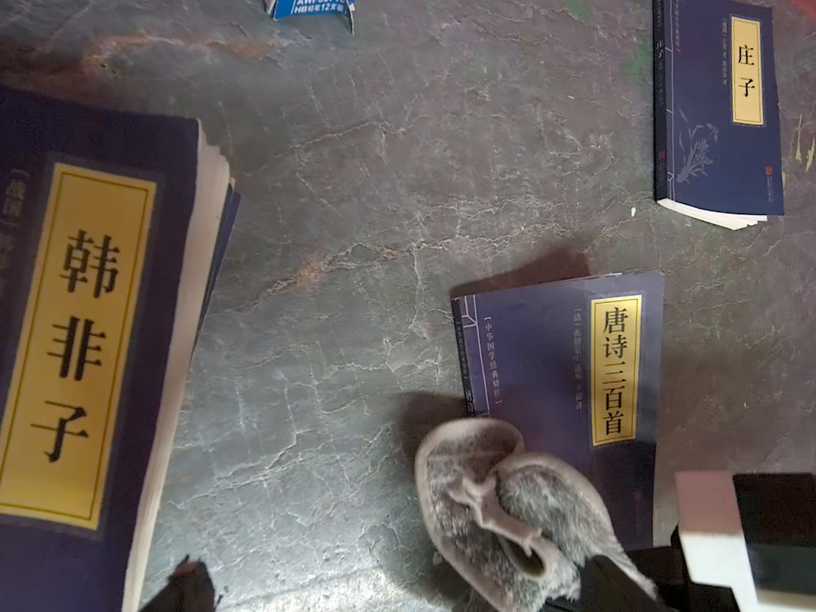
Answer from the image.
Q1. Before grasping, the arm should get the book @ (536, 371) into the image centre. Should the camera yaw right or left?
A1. Right.

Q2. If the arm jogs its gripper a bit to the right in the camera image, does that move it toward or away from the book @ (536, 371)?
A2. Toward.

